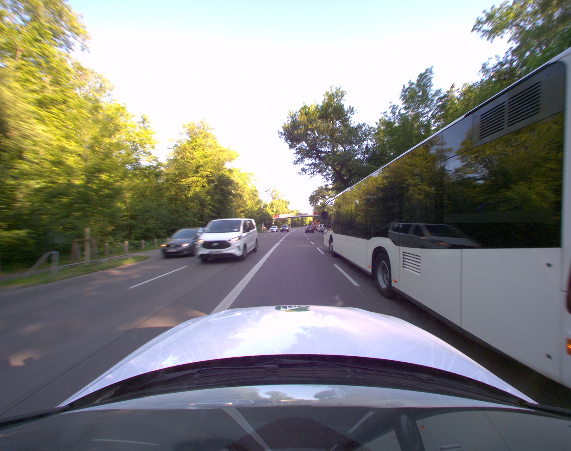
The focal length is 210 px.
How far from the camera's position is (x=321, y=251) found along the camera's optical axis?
1238 cm

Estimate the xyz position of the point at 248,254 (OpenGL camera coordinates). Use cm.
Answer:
(-198, -143, -1034)

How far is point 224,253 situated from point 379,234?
695 centimetres

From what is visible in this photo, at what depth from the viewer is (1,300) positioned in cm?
487

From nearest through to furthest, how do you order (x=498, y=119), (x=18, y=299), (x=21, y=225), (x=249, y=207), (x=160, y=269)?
1. (x=498, y=119)
2. (x=18, y=299)
3. (x=160, y=269)
4. (x=21, y=225)
5. (x=249, y=207)

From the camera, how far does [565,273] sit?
151 centimetres

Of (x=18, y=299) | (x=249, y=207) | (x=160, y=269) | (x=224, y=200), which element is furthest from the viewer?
(x=249, y=207)

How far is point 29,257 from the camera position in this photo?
9.83 meters

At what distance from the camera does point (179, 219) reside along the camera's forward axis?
2680 centimetres

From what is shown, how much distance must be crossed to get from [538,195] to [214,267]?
8.15 m

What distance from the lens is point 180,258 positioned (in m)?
10.9

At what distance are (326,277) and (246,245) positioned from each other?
16.1 ft

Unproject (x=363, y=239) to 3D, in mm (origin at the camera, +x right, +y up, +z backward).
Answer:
(1994, -406, -5764)

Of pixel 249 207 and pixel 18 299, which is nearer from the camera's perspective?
pixel 18 299

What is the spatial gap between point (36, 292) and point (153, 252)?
9358 mm

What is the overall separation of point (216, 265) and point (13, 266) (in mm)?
9223

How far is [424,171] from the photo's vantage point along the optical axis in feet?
10.6

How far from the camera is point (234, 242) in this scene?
31.3 feet

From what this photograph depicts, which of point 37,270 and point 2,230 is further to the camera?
point 2,230

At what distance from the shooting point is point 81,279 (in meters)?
6.91

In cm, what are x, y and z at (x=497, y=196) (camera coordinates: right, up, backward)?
(206, 27, -212)

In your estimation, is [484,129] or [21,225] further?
[21,225]

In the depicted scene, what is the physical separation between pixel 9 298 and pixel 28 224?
7.79 m
